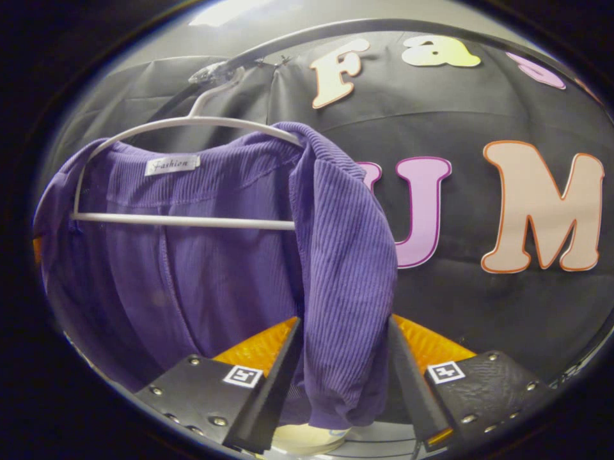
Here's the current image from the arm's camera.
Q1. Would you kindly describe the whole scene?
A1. A ribbed piece of clothing hangs in front of a dark backdrop decorated with colourful cut-out letters. The two jaws of a gripper, with small printed markers on them, reach in from the bottom of the wide, rounded view.

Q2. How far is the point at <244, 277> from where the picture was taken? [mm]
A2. Around 164 mm.

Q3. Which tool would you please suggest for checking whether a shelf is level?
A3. A spirit level

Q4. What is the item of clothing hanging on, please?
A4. A white hanger

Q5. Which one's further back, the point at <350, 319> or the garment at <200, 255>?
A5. Probably the garment at <200, 255>.

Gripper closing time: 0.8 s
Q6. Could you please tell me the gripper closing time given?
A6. The gripper closing time is 0.8 s.

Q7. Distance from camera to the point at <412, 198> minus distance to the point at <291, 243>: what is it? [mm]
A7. Approximately 233 mm.

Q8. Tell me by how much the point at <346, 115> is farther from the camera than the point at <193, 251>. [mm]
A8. About 364 mm further away.

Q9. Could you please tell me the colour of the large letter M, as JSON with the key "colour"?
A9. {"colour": "beige with an orange outline"}

